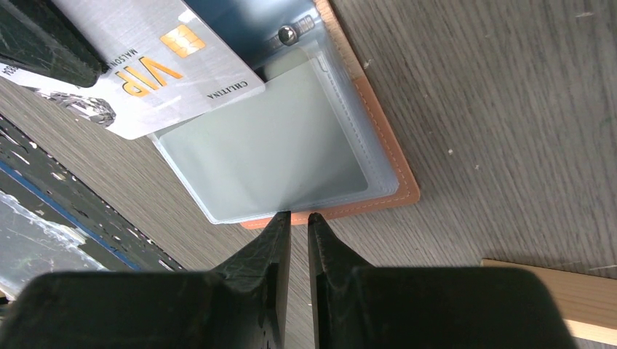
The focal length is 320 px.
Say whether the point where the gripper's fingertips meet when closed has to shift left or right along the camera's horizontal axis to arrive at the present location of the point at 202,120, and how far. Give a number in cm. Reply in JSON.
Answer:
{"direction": "left", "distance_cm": 3.7}

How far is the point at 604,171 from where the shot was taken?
102mm

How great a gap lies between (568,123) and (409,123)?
0.047 metres

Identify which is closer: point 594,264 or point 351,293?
point 351,293

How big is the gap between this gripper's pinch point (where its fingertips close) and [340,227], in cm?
2.6

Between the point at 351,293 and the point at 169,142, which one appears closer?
the point at 351,293

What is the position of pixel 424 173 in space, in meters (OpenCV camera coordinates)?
(0.048, -0.002, 0.125)

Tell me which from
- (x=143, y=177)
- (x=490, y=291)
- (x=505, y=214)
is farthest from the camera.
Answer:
(x=143, y=177)

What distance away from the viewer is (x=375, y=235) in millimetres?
159

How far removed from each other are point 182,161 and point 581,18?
14.5cm

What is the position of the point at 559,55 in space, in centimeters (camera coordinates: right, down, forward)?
(7.0, -3.4, 8.5)

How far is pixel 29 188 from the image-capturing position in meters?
0.247

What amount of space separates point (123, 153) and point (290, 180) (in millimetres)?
113

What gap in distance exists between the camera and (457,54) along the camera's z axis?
0.093 m

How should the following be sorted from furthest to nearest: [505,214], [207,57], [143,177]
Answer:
[143,177]
[505,214]
[207,57]

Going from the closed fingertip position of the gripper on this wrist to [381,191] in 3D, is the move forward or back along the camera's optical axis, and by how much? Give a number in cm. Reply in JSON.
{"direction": "back", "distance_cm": 3.1}

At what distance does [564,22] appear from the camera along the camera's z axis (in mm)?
80

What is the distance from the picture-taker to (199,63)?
0.325 feet

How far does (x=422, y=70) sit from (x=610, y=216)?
0.088m

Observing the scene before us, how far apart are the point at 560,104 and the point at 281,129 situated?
87mm

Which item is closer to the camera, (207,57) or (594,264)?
(207,57)

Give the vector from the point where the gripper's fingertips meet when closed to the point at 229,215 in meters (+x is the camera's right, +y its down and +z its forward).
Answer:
(-0.034, 0.000, 0.005)

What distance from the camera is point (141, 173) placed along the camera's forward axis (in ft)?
0.614

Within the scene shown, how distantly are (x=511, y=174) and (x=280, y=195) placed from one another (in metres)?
0.088

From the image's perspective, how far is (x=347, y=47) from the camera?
3.94 inches

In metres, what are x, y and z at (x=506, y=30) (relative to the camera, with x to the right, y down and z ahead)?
(0.055, -0.041, 0.085)

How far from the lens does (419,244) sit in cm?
15.4
